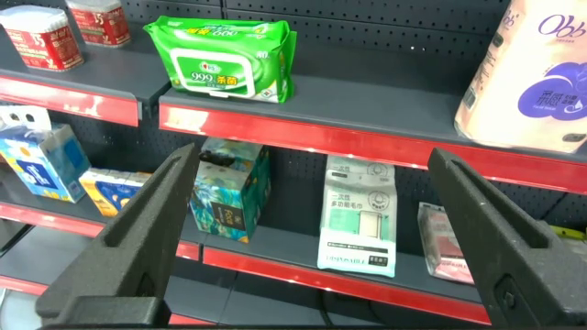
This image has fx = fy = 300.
The real-world width of the green packet is close to 10.0 cm.
Of the two, the grey shelf board at (390, 93) and the pale pink pack at (523, 109), the farther is the grey shelf board.
Taking its longest dimension, the green packet measures about 17.7 cm.
The photo places the green packet at a depth of 38.2 cm.
